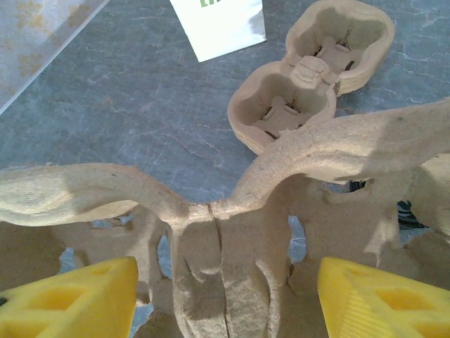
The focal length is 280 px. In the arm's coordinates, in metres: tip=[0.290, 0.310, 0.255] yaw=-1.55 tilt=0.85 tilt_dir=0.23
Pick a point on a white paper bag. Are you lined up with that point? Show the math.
White paper bag: at (219, 24)
Spot straight below the gripper: (228, 270)
Offset right in the picture ~ -0.052 m
Offset up in the picture ~ 0.310 m
Picture right, in the arm's axes = (cos(yaw), sin(yaw)) = (cos(-1.55), sin(-1.55)) = (0.021, -1.000)
Picture up, in the arm's axes = (-sin(yaw), cos(yaw)) = (1.000, 0.021)
Move = offset right * picture right + offset up * picture up = -0.052 * (0.021, -1.000) + 0.310 * (1.000, 0.021) = (0.309, 0.059) m
New position = tip + move = (0.290, 0.310) + (0.309, 0.059) = (0.599, 0.369) m
Length of the move = sqrt(0.309**2 + 0.059**2) = 0.315 m
Lined up (within 0.02 m)? 0.315 >= 0.02, so no
